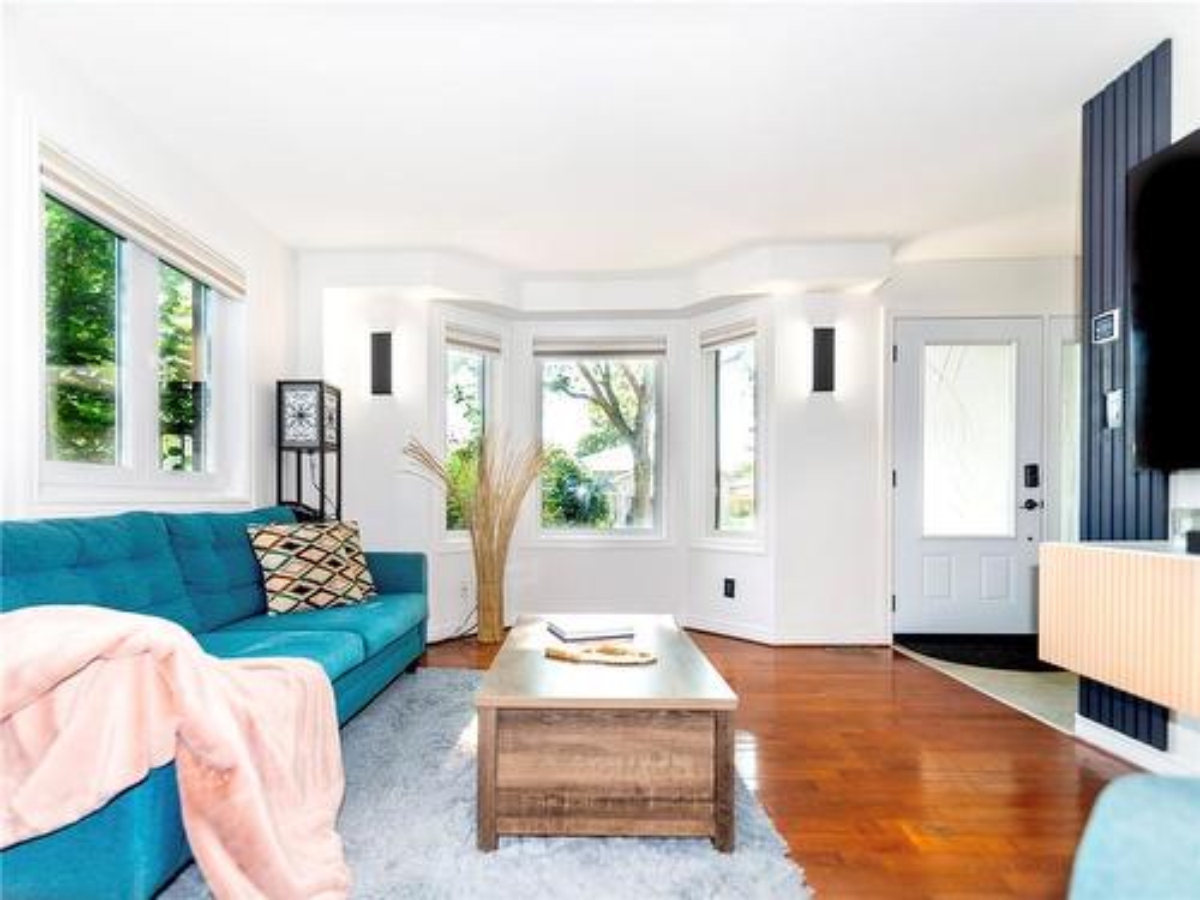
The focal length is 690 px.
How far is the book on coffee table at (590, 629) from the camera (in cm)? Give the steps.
Edge pixels: (546, 628), (635, 635)
Real size ≈ 32.6 cm
Apparent size = √((635 - 546)² + (635 - 628)²) = 89 px
Distance from the camera = focal length · real size / apparent size = 690 · 32.6 / 89 = 252.7 cm
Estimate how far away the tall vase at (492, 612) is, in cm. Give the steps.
Edge pixels: (491, 580), (491, 644)
Real size ≈ 39.4 cm
Apparent size = 644 - 580 = 64 px
Distance from the camera = focal length · real size / apparent size = 690 · 39.4 / 64 = 424.8 cm
